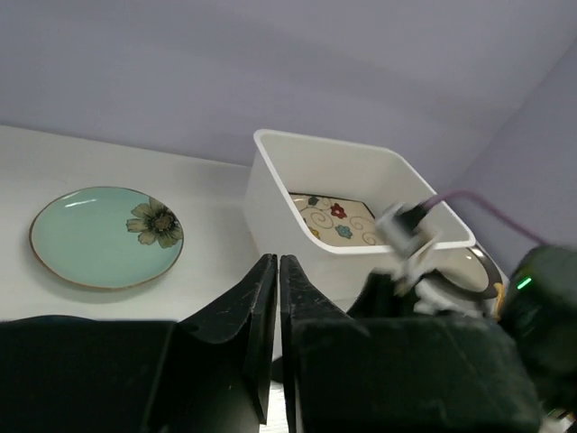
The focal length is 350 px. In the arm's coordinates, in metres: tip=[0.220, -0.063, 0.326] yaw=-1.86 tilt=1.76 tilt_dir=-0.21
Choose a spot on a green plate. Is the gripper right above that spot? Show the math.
Green plate: at (101, 236)
Where the gripper would land: below the picture
Gap right in the picture ≈ -0.166 m
Gap up in the picture ≈ 0.271 m
Picture right, in the arm's axes = (cos(yaw), sin(yaw)) = (cos(-1.86), sin(-1.86)) = (-0.285, -0.958)
Picture up, in the arm's axes = (-sin(yaw), cos(yaw)) = (0.958, -0.285)
Move = gap right × picture right + gap up × picture up = -0.166 × (-0.285, -0.958) + 0.271 × (0.958, -0.285) = (0.307, 0.082) m
Goal = tip + move = (0.220, -0.063) + (0.307, 0.082) = (0.527, 0.019) m
Distance to move = √(0.307² + 0.082²) = 0.318 m
Lined up (within 0.02 m)? 0.318 ≥ 0.02, so no
